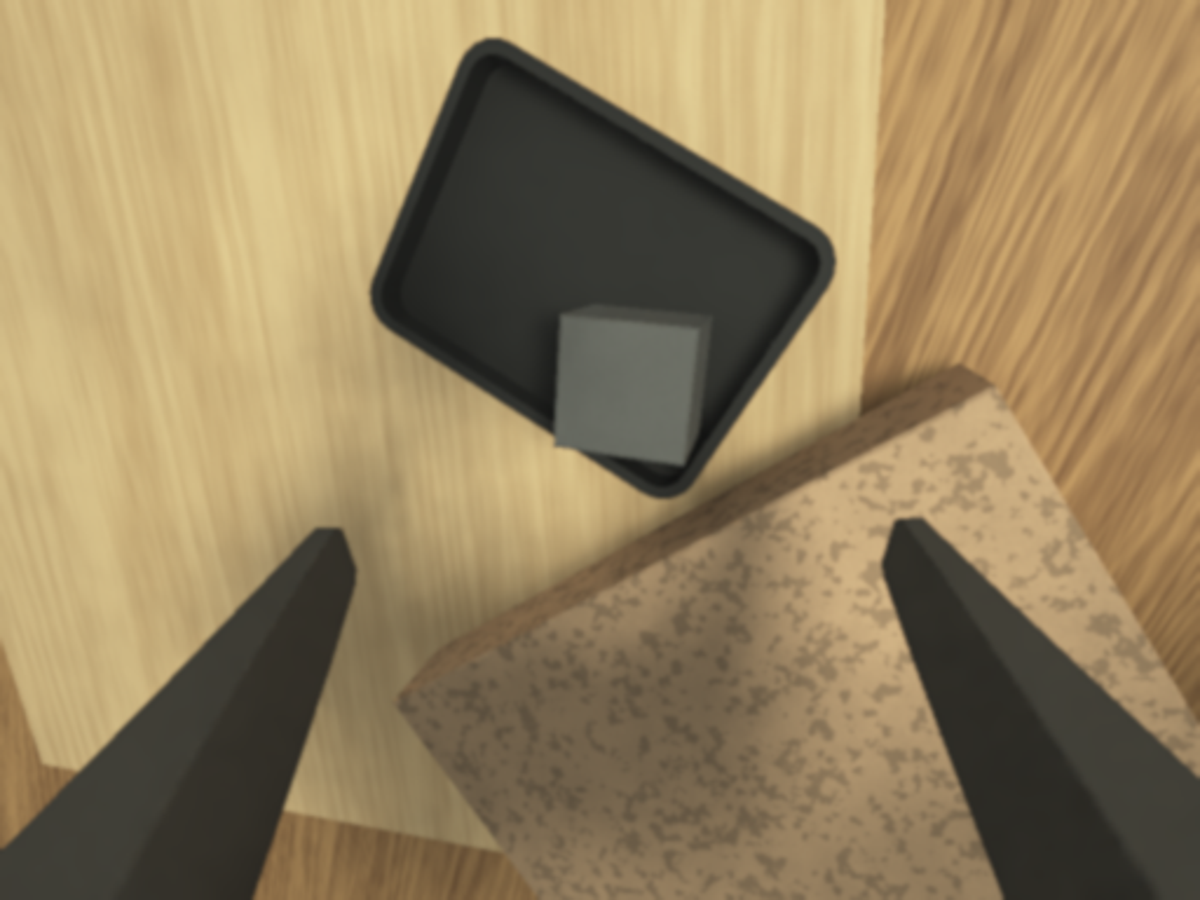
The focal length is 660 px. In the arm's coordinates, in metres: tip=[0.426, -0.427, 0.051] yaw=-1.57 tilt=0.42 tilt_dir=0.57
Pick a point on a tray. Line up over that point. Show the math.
Tray: pixel (587, 233)
Where the gripper would land: (666, 454)
Error right in the picture ≈ -0.027 m
Error up in the picture ≈ 0.052 m
Picture right, in the arm's axes = (cos(yaw), sin(yaw)) = (cos(-1.57), sin(-1.57)) = (0.001, -1.000)
Picture up, in the arm's axes = (-sin(yaw), cos(yaw)) = (1.000, 0.001)
Move = error right × picture right + error up × picture up = -0.027 × (0.001, -1.000) + 0.052 × (1.000, 0.001) = (0.052, 0.027) m
Goal = tip + move = (0.426, -0.427) + (0.052, 0.027) = (0.478, -0.400) m
Distance to move = √(0.052² + 0.027²) = 0.059 m
Already lined up (within 0.02 m)? 0.059 ≥ 0.02, so no
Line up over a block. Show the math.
Block: pixel (631, 383)
Where the gripper would land: (666, 454)
Error right in the picture ≈ -0.009 m
Error up in the picture ≈ 0.017 m
Picture right, in the arm's axes = (cos(yaw), sin(yaw)) = (cos(-1.57), sin(-1.57)) = (0.001, -1.000)
Picture up, in the arm's axes = (-sin(yaw), cos(yaw)) = (1.000, 0.001)
Move = error right × picture right + error up × picture up = -0.009 × (0.001, -1.000) + 0.017 × (1.000, 0.001) = (0.017, 0.009) m
Goal = tip + move = (0.426, -0.427) + (0.017, 0.009) = (0.443, -0.418) m
Distance to move = √(0.017² + 0.009²) = 0.019 m
Already lined up (within 0.02 m)? 0.019 < 0.02, so yes
